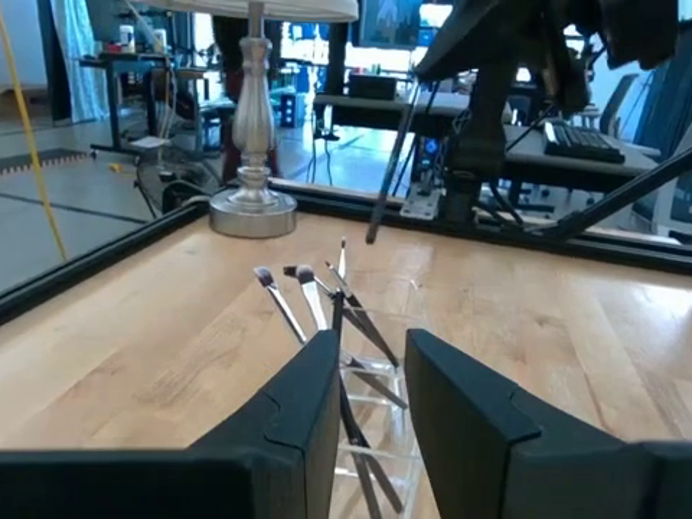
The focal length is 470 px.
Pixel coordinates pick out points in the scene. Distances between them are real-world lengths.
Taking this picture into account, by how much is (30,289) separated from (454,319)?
0.41m

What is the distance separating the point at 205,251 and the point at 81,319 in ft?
0.62

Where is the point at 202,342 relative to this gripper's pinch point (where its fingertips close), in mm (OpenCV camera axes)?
(-128, 51, 287)

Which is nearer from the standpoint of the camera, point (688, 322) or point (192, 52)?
point (688, 322)

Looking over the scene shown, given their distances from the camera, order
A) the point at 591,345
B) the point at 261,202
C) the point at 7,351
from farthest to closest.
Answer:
the point at 261,202, the point at 591,345, the point at 7,351

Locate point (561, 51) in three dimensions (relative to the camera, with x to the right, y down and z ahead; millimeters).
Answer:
(145, -141, 322)

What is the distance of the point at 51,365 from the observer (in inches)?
13.66

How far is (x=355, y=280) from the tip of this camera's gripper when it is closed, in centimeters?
43.2

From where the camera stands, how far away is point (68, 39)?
467.2 cm

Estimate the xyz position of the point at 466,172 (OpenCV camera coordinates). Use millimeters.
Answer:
(171, -125, 677)

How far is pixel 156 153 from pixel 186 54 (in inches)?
51.76

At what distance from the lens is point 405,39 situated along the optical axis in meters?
1.20

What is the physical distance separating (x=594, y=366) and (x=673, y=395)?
5.9 centimetres

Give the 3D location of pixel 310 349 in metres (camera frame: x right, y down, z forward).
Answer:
(-0.007, 0.018, 0.094)

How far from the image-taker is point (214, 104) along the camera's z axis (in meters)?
4.00

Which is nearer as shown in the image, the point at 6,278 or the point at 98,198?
the point at 6,278

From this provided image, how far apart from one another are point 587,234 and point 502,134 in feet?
0.67

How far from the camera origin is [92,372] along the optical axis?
0.34 meters

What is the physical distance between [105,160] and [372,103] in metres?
4.01

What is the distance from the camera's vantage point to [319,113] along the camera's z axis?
1.17 meters

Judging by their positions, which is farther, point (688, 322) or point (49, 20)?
point (49, 20)

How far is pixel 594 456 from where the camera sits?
0.04 meters

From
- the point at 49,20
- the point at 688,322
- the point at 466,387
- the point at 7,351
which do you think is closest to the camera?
the point at 466,387

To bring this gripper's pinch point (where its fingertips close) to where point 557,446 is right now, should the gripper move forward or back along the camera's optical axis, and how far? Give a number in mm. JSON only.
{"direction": "back", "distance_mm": 52}

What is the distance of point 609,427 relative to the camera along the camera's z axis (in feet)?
1.14

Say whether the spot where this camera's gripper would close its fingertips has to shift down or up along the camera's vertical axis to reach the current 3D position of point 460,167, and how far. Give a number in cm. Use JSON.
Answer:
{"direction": "up", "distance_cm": 14.9}

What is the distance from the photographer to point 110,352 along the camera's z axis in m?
0.37
